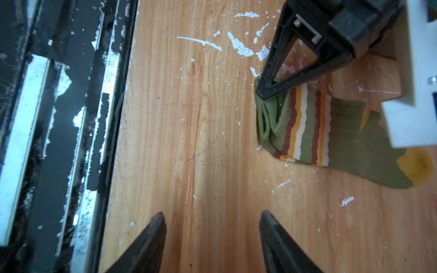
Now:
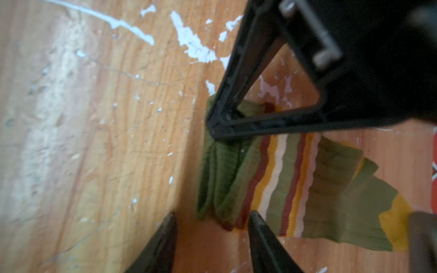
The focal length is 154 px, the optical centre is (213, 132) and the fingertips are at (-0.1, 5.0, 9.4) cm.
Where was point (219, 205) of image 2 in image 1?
[270, 138]
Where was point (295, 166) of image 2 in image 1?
[316, 117]
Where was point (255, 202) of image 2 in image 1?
[292, 140]
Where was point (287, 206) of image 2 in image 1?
[314, 144]
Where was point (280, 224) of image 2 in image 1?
[311, 156]
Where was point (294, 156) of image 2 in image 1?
[314, 111]
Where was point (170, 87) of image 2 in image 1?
[232, 72]
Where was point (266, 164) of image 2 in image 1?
[295, 115]
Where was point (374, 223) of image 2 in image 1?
[394, 167]
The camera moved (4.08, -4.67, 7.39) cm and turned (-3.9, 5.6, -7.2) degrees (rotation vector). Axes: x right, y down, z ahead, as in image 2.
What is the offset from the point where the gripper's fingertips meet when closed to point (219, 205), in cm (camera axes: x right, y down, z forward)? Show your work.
In image 1: (270, 138)
Lens distortion: small
Corrected for the turn = (270, 138) rotated by (3.9, -5.6, 7.2) degrees = (253, 133)
Shift in y = 133 - 205 = -72 px
Pixels from centre = 133 - 132 = 1 px
Depth = (focal length * move down - pixels from centre * move ahead) / shift = (154 * (-4.67) - 1 * 7.39) / (-72) = (-719.18 - 7.39) / (-72) = -726.57 / (-72) = 10.1 cm
Right of the camera: about 0.4 cm
Down from the camera: about 4.5 cm
From the fingertips = (right, down, depth) - fingertips = (0.4, 4.5, 10.1) - (-0.1, 5.0, 9.4) = (0.5, -0.5, 0.7) cm
Is that point where the fingertips would close? maybe
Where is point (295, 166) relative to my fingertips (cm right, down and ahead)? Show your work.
In image 1: (316, 117)
Lens distortion: small
Corrected for the turn = (316, 117) rotated by (3.9, -5.6, 7.2) degrees = (298, 119)
Shift in y = 119 - 166 = -47 px
Pixels from centre = 119 - 132 = -13 px
Depth = (focal length * move down - pixels from centre * move ahead) / shift = (154 * (-4.67) - (-13) * 7.39) / (-47) = (-719.18 - (-96.07)) / (-47) = -623.11 / (-47) = 13.3 cm
Right of the camera: about 7.2 cm
Down from the camera: about 2.8 cm
From the fingertips = (right, down, depth) - fingertips = (7.2, 2.8, 13.3) - (-0.1, 5.0, 9.4) = (7.3, -2.2, 3.9) cm
Is that point where the fingertips would close? no
